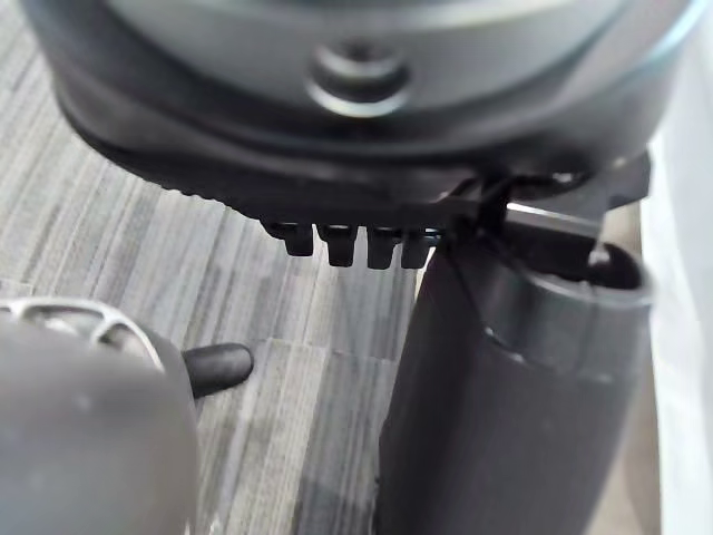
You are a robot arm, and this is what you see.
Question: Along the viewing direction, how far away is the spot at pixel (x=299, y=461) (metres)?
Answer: 0.558 metres.

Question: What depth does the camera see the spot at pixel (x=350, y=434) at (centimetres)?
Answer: 58.5 centimetres.

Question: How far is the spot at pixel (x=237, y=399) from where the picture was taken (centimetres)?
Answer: 55.3 centimetres.

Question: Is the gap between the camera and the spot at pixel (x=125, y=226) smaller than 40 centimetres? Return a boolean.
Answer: False

